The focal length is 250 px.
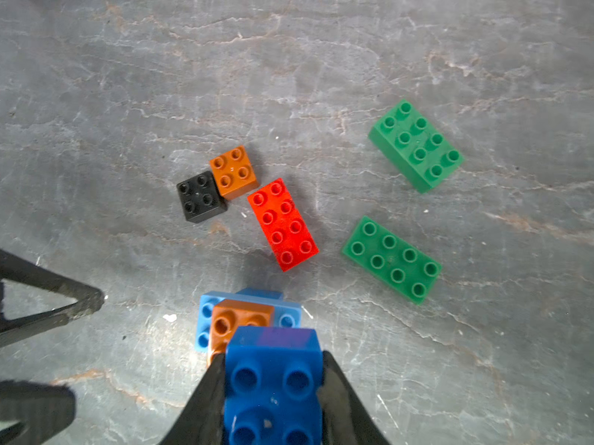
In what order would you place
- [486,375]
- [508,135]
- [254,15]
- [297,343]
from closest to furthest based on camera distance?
[297,343]
[486,375]
[508,135]
[254,15]

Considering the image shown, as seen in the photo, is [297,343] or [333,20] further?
[333,20]

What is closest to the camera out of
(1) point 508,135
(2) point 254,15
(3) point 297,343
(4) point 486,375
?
(3) point 297,343

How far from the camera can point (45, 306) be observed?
0.211 meters

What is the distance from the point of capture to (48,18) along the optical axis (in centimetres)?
25.2

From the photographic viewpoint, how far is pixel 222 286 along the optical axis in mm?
210

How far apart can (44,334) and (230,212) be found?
20.3cm

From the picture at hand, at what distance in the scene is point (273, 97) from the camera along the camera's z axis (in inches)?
9.06

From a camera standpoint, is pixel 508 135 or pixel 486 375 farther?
pixel 508 135

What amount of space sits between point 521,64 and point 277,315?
0.275m

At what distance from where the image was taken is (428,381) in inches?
7.77

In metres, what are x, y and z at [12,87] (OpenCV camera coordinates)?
(-0.313, -0.139, 0.243)

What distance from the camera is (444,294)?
0.673 ft

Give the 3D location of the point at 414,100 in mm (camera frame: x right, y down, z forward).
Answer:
(100, -98, 226)

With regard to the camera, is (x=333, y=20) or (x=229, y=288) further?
(x=333, y=20)

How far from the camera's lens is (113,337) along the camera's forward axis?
0.677 feet

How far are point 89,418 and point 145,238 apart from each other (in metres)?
0.150

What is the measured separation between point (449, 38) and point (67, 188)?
1.245 feet

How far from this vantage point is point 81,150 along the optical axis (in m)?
0.230

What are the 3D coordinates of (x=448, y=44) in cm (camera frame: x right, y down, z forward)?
(13.1, -14.5, 23.1)

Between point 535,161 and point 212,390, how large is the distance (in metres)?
0.272

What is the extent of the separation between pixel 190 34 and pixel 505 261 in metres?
0.339

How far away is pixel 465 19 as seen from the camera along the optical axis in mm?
233
